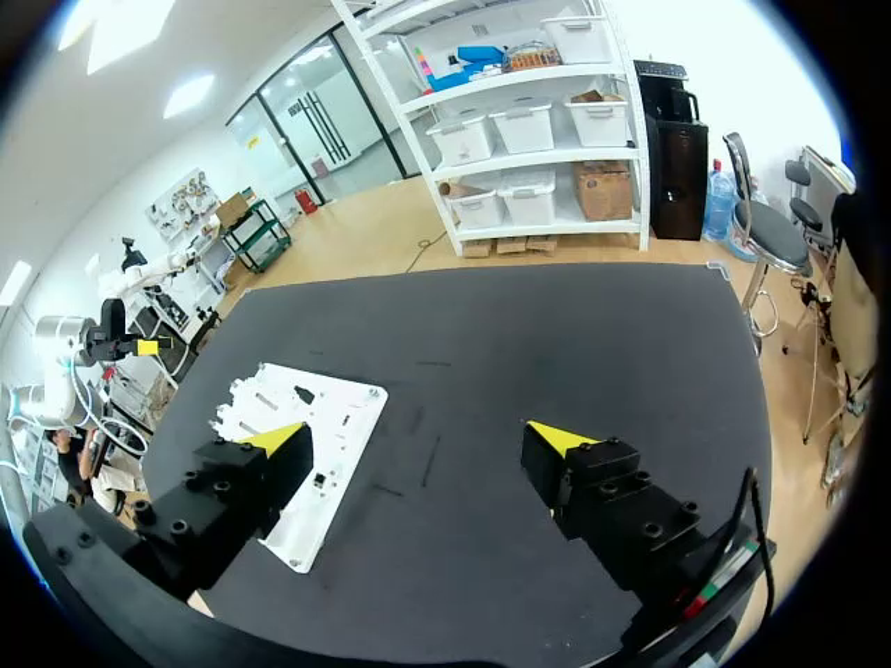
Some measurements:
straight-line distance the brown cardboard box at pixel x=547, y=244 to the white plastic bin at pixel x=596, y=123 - 0.688 metres
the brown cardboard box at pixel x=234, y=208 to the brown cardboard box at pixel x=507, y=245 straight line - 2.814 metres
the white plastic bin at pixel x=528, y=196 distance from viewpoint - 1.254 metres
